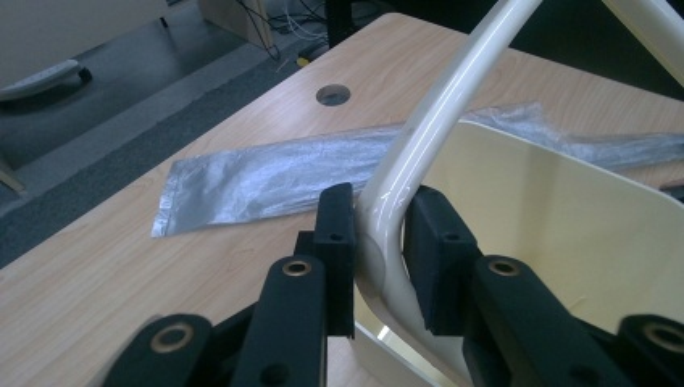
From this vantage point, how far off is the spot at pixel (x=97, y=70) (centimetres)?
Depth: 167.2 centimeters.
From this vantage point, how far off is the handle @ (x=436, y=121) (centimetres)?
Depth: 9.5 centimeters.
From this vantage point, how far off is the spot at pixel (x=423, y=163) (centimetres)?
Depth: 9.4 centimeters.
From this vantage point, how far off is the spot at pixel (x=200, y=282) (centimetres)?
Depth: 33.3 centimeters.
